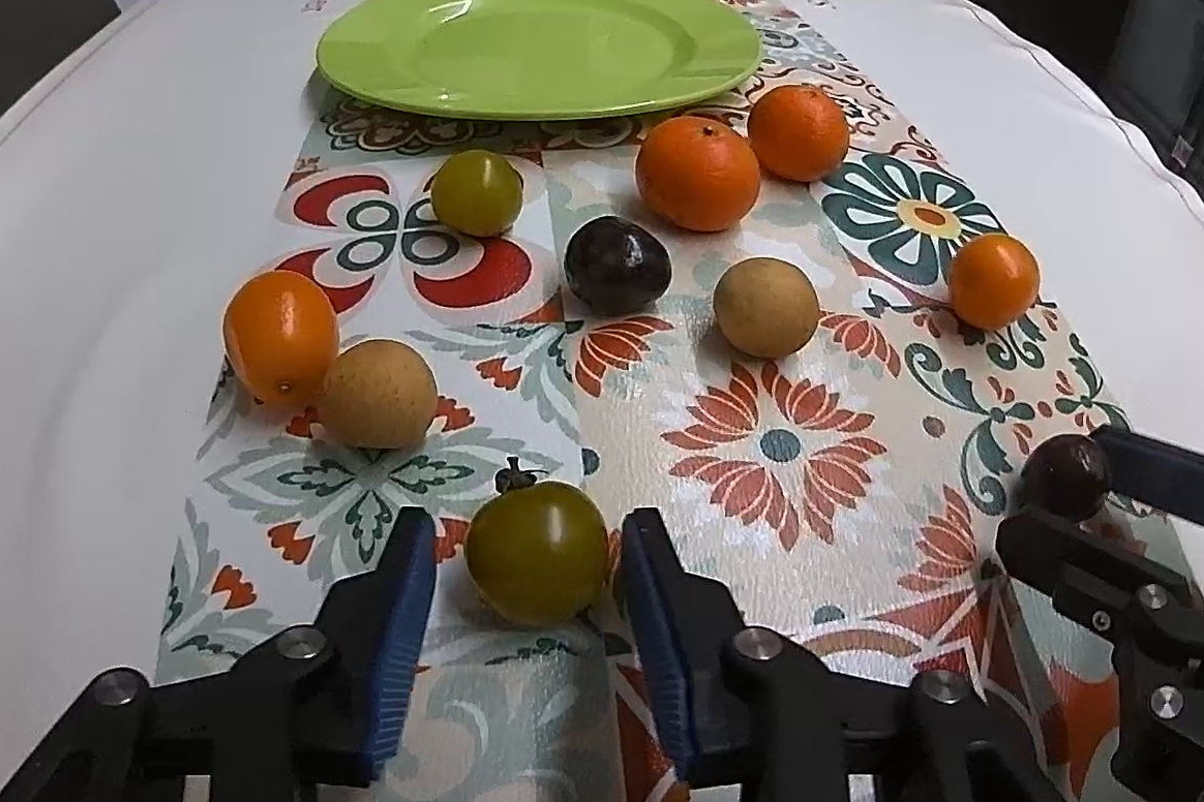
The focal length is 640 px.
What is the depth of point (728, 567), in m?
0.130
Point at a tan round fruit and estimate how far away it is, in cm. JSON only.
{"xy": [768, 307], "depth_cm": 15.4}
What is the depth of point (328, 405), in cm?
14.1
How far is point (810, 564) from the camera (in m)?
0.129
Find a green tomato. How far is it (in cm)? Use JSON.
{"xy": [474, 190], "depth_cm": 18.9}
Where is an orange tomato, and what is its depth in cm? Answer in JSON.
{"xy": [278, 320], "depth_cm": 14.7}
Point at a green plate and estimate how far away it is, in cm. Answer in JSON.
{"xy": [514, 40], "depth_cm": 30.4}
